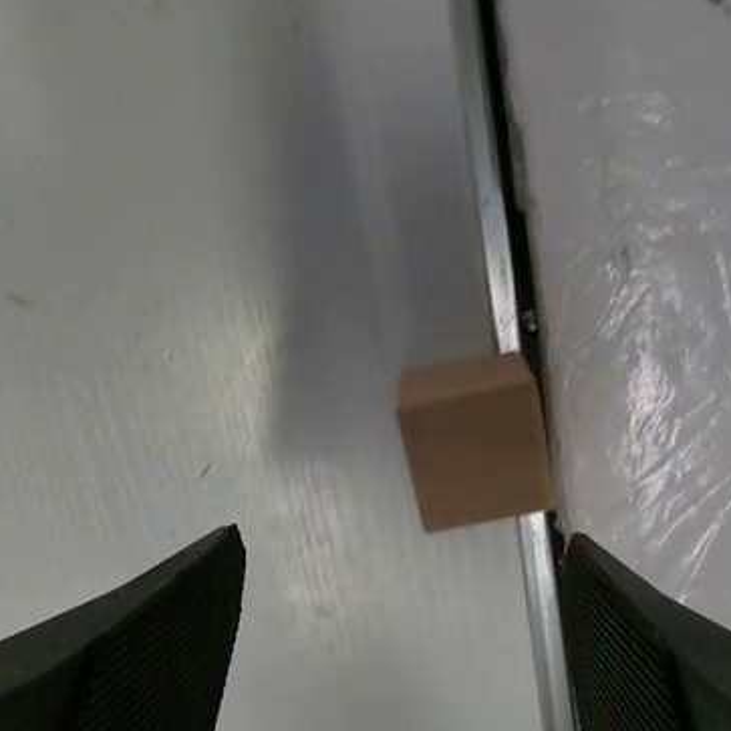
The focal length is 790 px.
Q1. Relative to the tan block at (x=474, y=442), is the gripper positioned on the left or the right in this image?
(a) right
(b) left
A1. (b) left

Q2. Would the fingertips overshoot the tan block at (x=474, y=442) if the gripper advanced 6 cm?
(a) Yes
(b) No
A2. (a) Yes

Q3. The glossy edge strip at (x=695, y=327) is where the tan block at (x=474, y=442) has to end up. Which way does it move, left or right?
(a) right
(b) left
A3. (a) right

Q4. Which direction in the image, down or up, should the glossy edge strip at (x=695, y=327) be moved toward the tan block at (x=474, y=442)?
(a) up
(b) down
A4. (b) down

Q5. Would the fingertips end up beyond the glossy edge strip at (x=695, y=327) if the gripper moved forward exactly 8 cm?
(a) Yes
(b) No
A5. (a) Yes

